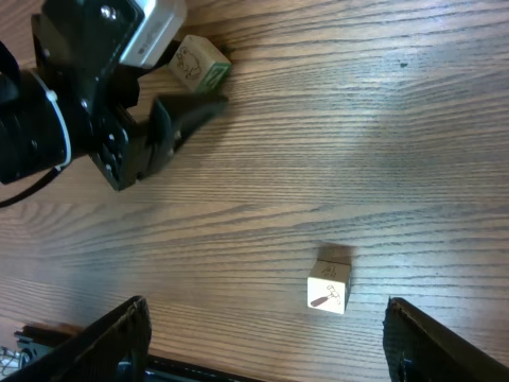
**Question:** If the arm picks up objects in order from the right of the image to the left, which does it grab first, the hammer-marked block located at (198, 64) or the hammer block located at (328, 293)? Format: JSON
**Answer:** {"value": "the hammer block"}

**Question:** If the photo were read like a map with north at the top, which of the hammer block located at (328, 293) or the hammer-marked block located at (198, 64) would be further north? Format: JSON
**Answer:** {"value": "the hammer-marked block"}

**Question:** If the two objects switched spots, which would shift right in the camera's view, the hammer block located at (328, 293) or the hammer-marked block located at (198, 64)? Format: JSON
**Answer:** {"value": "the hammer-marked block"}

